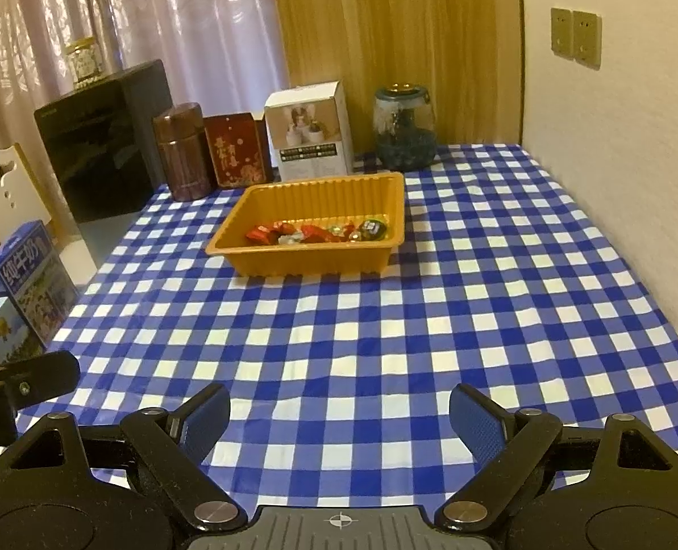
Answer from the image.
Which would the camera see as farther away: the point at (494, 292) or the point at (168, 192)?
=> The point at (168, 192).
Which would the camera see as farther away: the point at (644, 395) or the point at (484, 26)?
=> The point at (484, 26).
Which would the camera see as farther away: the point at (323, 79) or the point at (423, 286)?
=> The point at (323, 79).
